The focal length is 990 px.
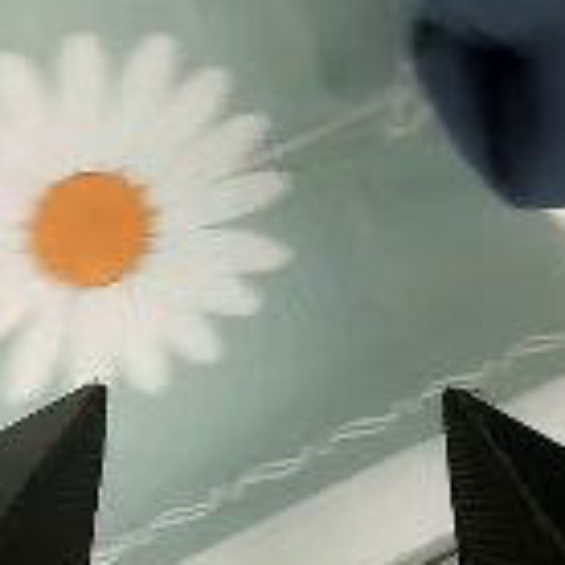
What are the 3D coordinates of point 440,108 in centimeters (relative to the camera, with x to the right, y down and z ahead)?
(4.9, -5.4, 30.4)

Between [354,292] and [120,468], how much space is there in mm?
99

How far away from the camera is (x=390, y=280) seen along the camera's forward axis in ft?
1.087

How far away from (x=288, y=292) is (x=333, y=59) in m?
0.077

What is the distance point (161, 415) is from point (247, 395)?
3.0 centimetres

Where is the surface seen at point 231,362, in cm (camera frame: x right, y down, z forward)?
(-1.7, 2.7, 32.9)

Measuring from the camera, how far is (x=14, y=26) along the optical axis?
0.272 meters

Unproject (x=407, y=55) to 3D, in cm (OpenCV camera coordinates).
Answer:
(3.8, -7.0, 30.0)

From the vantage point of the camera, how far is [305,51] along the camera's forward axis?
29.3 cm

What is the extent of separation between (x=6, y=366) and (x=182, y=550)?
0.100m

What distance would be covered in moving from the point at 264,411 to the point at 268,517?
46 millimetres

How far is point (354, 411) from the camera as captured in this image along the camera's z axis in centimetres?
35.0

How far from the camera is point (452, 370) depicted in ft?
1.158

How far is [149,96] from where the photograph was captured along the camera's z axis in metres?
0.288

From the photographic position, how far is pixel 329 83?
0.299 meters

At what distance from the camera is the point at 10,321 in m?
0.304

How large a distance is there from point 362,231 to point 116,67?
0.095 metres

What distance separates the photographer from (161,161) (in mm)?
296
